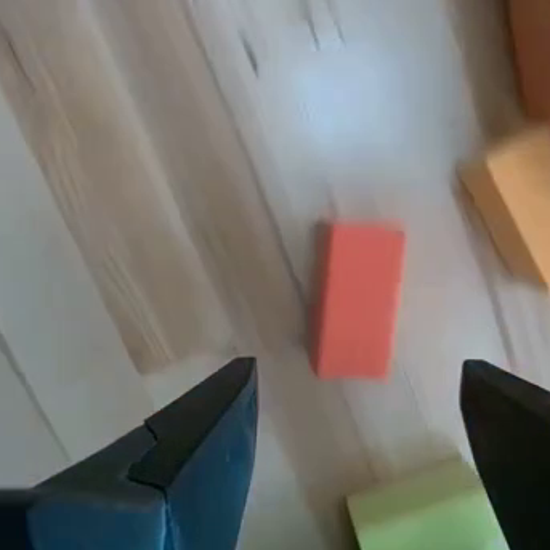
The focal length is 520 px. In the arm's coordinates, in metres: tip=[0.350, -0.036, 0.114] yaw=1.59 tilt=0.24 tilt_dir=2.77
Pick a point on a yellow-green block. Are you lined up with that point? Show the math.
Yellow-green block: pixel (428, 521)
Going straight down, the gripper lands at: (321, 309)
Offset right in the picture ~ 0.046 m
Offset up in the picture ~ -0.093 m
Picture right, in the arm's axes = (cos(yaw), sin(yaw)) = (cos(1.59), sin(1.59)) = (-0.019, 1.000)
Picture up, in the arm's axes = (-sin(yaw), cos(yaw)) = (-1.000, -0.019)
Move = offset right * picture right + offset up * picture up = 0.046 * (-0.019, 1.000) + (-0.093) * (-1.000, -0.019) = (0.092, 0.048) m
Target = tip + move = (0.350, -0.036) + (0.092, 0.048) = (0.442, 0.012) m
Length of the move = sqrt(0.092**2 + 0.048**2) = 0.104 m
Lined up (within 0.02 m)? 0.104 >= 0.02, so no
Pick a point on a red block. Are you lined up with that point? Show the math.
Red block: pixel (356, 300)
Going straight down, the gripper lands at: (321, 309)
Offset right in the picture ~ 0.013 m
Offset up in the picture ~ 0.003 m
Picture right, in the arm's axes = (cos(yaw), sin(yaw)) = (cos(1.59), sin(1.59)) = (-0.019, 1.000)
Picture up, in the arm's axes = (-sin(yaw), cos(yaw)) = (-1.000, -0.019)
Move = offset right * picture right + offset up * picture up = 0.013 * (-0.019, 1.000) + 0.003 * (-1.000, -0.019) = (-0.003, 0.013) m
Target = tip + move = (0.350, -0.036) + (-0.003, 0.013) = (0.347, -0.023) m
Length of the move = sqrt((-0.003)**2 + 0.013**2) = 0.013 m
Lined up (within 0.02 m)? 0.013 < 0.02, so yes
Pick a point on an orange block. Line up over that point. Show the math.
Orange block: pixel (534, 209)
Going straight down, the gripper lands at: (321, 309)
Offset right in the picture ~ 0.082 m
Offset up in the picture ~ 0.037 m
Picture right, in the arm's axes = (cos(yaw), sin(yaw)) = (cos(1.59), sin(1.59)) = (-0.019, 1.000)
Picture up, in the arm's axes = (-sin(yaw), cos(yaw)) = (-1.000, -0.019)
Move = offset right * picture right + offset up * picture up = 0.082 * (-0.019, 1.000) + 0.037 * (-1.000, -0.019) = (-0.039, 0.081) m
Target = tip + move = (0.350, -0.036) + (-0.039, 0.081) = (0.311, 0.045) m
Length of the move = sqrt((-0.039)**2 + 0.081**2) = 0.090 m
Already lined up (within 0.02 m)? 0.090 >= 0.02, so no
